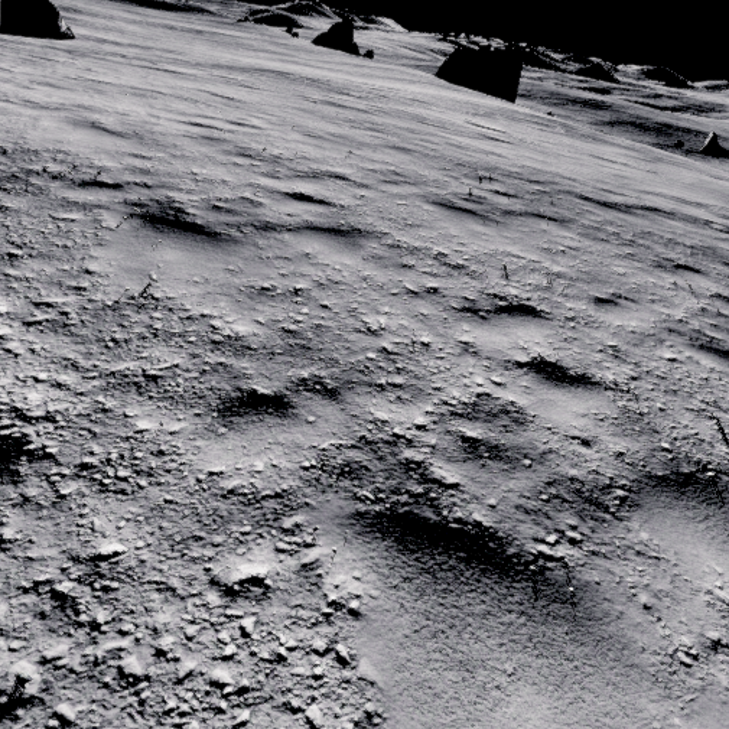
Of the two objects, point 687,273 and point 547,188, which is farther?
point 547,188

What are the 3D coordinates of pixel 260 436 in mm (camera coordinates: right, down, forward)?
(-566, 394, 2603)

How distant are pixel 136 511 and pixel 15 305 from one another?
2.05m

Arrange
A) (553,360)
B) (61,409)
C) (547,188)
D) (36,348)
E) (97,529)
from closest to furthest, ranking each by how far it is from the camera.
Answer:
(97,529)
(61,409)
(36,348)
(553,360)
(547,188)

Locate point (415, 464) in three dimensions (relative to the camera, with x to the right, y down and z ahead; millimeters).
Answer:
(292, 557, 2608)

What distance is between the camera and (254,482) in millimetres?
2345

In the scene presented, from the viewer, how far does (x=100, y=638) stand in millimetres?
1708

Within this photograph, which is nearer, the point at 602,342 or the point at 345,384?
the point at 345,384

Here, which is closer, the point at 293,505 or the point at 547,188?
the point at 293,505

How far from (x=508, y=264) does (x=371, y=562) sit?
14.1ft

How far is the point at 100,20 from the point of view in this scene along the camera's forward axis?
5308 cm

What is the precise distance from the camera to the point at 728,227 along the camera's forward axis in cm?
993

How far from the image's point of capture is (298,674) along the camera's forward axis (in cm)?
169

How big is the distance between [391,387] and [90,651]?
2024 mm

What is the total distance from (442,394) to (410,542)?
1187mm

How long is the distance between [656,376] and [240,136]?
25.6 feet

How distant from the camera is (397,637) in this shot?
1.84 metres

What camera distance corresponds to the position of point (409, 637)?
1.85 metres

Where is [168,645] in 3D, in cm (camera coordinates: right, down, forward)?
(-69, 100, 172)

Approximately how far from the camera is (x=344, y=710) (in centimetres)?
163

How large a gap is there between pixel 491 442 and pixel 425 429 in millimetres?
421

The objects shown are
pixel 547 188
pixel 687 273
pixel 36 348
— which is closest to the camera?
pixel 36 348

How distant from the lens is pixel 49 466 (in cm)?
225
